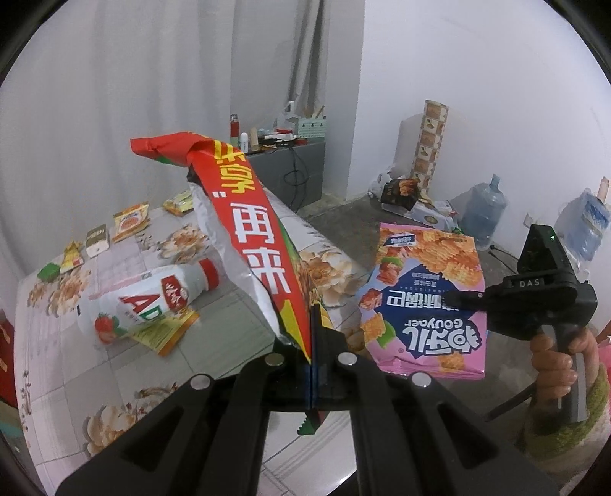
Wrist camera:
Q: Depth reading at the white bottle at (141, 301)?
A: 8.1 in
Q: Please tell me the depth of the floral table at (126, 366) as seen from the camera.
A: 7.2 in
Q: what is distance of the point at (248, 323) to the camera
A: 9.8 in
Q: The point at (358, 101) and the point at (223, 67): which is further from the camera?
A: the point at (358, 101)
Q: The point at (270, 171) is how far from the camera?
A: 43.5 in
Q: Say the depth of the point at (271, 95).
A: 45.2 in
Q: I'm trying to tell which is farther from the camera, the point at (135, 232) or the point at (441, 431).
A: the point at (135, 232)
